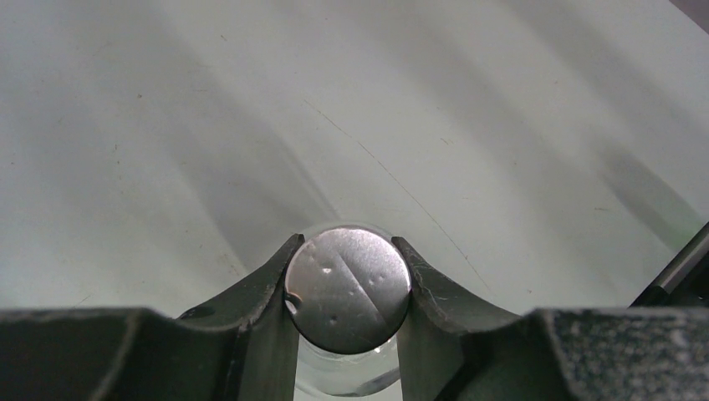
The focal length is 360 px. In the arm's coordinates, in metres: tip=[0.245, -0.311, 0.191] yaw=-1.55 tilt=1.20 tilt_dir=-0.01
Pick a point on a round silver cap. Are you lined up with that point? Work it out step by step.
Round silver cap: at (348, 279)
Where the gripper would land if lowered straight down: (337, 283)
Gap right in the picture ≈ -0.003 m
Gap up in the picture ≈ -0.019 m
Picture right, in the arm's axes = (cos(yaw), sin(yaw)) = (cos(-1.55), sin(-1.55)) = (0.021, -1.000)
Picture up, in the arm's axes = (-sin(yaw), cos(yaw)) = (1.000, 0.021)
Move = gap right · picture right + gap up · picture up = -0.003 · (0.021, -1.000) + (-0.019) · (1.000, 0.021) = (-0.019, 0.003) m
Goal = tip + move = (0.245, -0.311) + (-0.019, 0.003) = (0.226, -0.308) m
Length of the move = √((-0.019)² + 0.003²) = 0.019 m
Lined up (within 0.02 m)? 0.019 < 0.02, so yes
